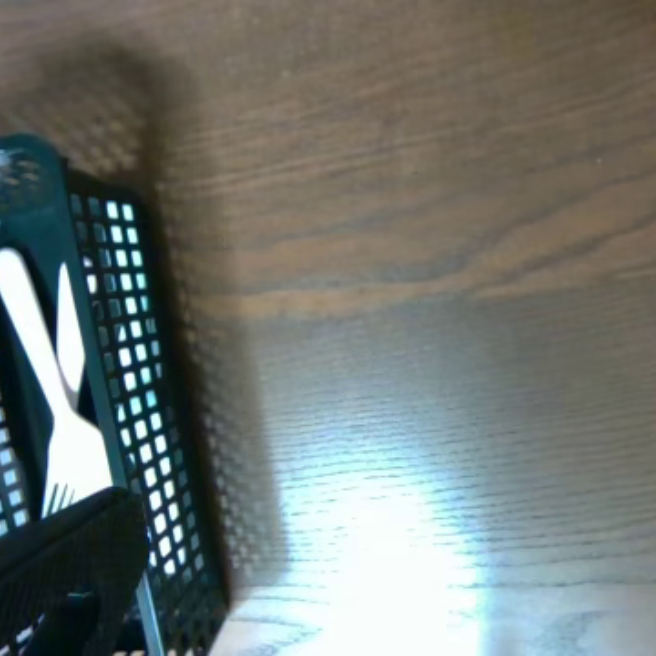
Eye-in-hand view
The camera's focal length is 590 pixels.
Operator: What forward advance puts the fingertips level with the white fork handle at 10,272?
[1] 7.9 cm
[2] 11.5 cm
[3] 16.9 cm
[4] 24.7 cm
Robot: 4
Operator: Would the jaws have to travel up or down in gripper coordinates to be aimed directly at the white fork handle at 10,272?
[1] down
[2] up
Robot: 1
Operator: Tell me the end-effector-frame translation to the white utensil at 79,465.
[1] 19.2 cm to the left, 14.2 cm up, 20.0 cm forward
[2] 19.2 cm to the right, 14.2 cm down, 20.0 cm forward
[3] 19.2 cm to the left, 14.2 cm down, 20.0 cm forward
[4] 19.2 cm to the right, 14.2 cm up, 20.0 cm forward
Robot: 3
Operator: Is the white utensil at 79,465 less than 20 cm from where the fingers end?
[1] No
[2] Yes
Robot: 1
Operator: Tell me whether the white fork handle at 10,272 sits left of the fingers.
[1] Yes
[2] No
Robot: 1
